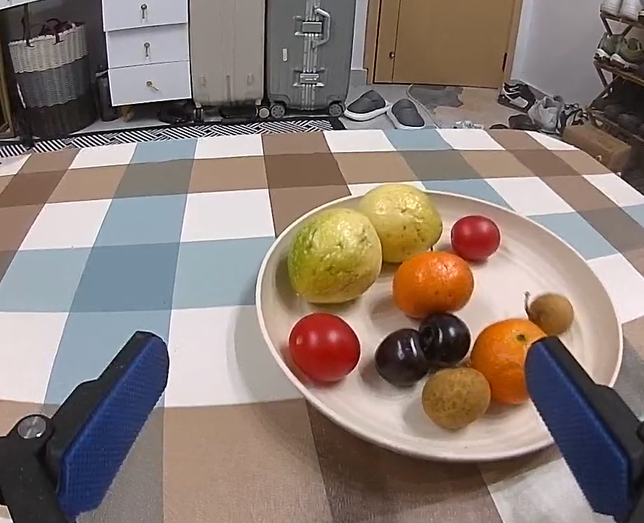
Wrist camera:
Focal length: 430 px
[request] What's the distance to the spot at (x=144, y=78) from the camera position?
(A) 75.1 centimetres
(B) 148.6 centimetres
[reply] B
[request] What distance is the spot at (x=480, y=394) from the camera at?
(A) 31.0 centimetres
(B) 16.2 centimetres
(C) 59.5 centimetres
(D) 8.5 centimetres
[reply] B
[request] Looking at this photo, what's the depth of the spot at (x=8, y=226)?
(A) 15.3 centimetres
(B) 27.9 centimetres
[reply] B
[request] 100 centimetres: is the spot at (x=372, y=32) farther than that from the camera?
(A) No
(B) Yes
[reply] B
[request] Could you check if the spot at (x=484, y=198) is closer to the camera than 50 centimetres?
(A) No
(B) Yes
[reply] B
